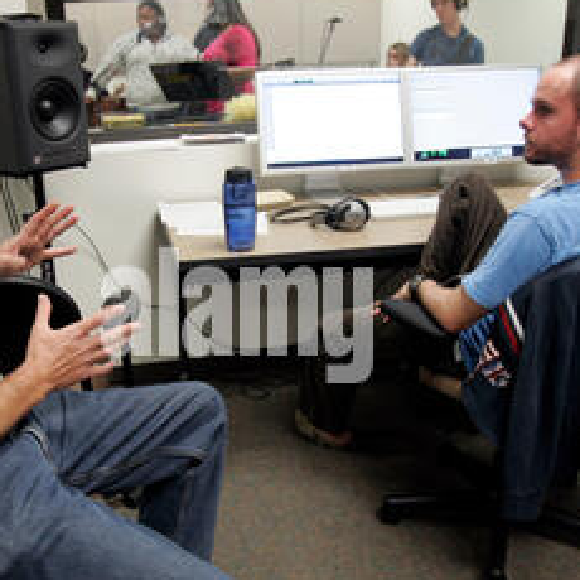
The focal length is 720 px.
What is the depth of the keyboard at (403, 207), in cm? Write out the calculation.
Endpoints: (369, 208), (438, 204)
Actual size ≈ 23.9 cm
Size in the image = √((438 - 369)² + (208 - 204)²) = 69 px
Depth = focal length × actual size / size in the image = 720 × 23.9 / 69 = 249.4 cm
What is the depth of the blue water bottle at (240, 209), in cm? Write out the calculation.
Endpoints: (238, 166), (241, 252)
Actual size ≈ 23.4 cm
Size in the image = √((241 - 238)² + (252 - 166)²) = 86 px
Depth = focal length × actual size / size in the image = 720 × 23.4 / 86 = 195.9 cm
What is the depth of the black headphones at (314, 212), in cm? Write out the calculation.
Endpoints: (270, 214), (371, 214)
Actual size ≈ 31.6 cm
Size in the image = 371 - 270 = 101 px
Depth = focal length × actual size / size in the image = 720 × 31.6 / 101 = 225.3 cm
